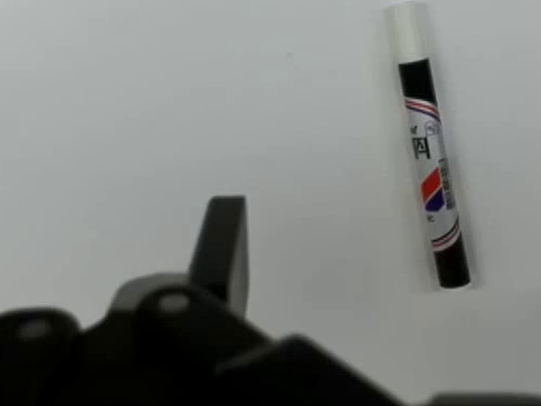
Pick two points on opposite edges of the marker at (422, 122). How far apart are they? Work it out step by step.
Physical size ≈ 14.5 cm
Endpoints: (400, 4), (453, 288)
Size in pixels = √((453 − 400)² + (288 − 4)²) = 289 px
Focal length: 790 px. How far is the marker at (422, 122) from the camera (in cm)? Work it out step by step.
Distance = focal length × physical size / size in pixels = 790 × 14.5 / 289 = 39.6 cm
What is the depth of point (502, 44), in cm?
38.8
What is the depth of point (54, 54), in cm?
40.9
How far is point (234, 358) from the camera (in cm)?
9.7
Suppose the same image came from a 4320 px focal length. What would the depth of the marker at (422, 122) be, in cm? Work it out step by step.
Distance = focal length × physical size / size in pixels = 4320 × 14.5 / 289 = 216.7 cm
